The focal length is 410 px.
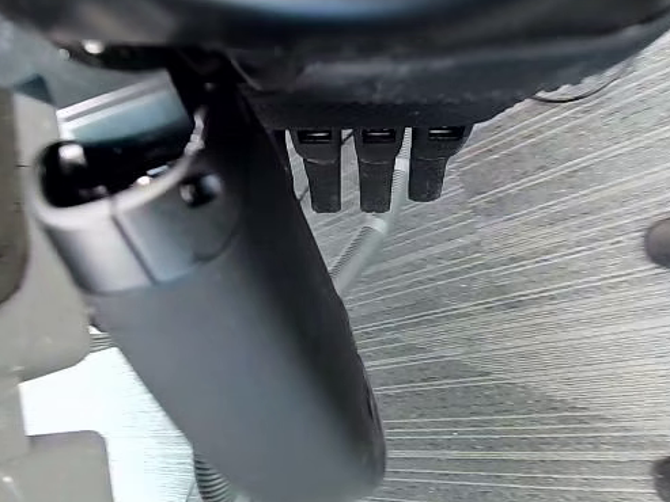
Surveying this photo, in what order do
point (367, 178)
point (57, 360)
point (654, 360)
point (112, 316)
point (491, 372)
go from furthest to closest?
point (491, 372) → point (654, 360) → point (57, 360) → point (367, 178) → point (112, 316)

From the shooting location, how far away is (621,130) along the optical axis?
52.9 centimetres

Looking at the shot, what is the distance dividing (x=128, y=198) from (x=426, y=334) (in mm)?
732

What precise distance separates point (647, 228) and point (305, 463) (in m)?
0.614

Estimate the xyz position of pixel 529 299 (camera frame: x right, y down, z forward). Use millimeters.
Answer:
(297, 74, 618)

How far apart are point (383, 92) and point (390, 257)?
2.362 feet

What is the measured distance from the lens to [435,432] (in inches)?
28.82

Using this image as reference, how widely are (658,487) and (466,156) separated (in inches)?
20.90

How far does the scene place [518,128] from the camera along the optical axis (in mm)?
613

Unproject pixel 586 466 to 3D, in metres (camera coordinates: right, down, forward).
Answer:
(0.360, 0.309, 0.581)

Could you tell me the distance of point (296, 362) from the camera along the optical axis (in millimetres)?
60

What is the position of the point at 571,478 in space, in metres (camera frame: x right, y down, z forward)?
(0.346, 0.333, 0.594)

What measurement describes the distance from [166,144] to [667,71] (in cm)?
65.9

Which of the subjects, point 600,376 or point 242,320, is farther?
point 600,376

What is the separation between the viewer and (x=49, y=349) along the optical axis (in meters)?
0.210

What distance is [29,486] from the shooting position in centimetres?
18.5

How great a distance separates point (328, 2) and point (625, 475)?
72.7 cm

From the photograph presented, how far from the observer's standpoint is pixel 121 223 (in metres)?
0.043

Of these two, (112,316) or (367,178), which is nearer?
(112,316)

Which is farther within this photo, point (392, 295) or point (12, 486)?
point (392, 295)

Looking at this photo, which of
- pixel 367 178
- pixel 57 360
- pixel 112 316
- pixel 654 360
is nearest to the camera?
pixel 112 316

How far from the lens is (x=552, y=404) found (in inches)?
23.89

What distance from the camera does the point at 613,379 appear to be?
0.553 meters
